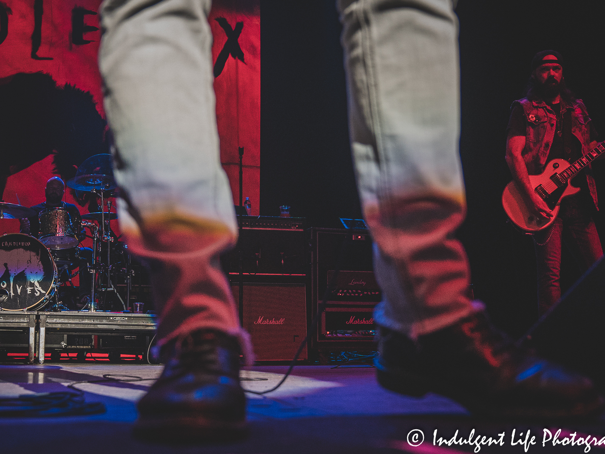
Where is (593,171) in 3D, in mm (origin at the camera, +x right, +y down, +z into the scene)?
(1942, -372, 3521)

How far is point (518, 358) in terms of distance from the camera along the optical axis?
625 millimetres

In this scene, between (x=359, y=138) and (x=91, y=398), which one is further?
(x=91, y=398)

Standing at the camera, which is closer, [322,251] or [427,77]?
[427,77]

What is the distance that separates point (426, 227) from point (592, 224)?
2780mm

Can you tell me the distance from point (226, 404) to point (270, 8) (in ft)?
17.7

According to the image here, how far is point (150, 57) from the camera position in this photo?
0.67 meters

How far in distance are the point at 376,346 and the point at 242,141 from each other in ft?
8.16

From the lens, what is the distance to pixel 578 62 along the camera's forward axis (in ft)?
11.7

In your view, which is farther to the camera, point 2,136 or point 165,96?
point 2,136

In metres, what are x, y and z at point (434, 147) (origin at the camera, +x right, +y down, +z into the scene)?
(0.17, -0.10, 0.68)

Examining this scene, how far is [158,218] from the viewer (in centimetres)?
64

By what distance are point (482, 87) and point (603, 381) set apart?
3.75 metres

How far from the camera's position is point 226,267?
3.67 metres

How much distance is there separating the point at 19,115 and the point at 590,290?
18.3ft

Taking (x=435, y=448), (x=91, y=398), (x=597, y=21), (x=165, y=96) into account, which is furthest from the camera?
(x=597, y=21)

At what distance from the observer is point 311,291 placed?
3878mm

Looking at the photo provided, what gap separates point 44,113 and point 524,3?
4429 mm

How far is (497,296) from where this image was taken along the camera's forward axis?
3.98 meters

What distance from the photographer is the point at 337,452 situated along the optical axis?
44 centimetres

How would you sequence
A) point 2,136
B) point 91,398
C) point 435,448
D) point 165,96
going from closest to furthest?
point 435,448 < point 165,96 < point 91,398 < point 2,136

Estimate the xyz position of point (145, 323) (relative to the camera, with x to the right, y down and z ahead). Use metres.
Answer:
(-1.13, 0.69, 3.74)

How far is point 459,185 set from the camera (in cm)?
69
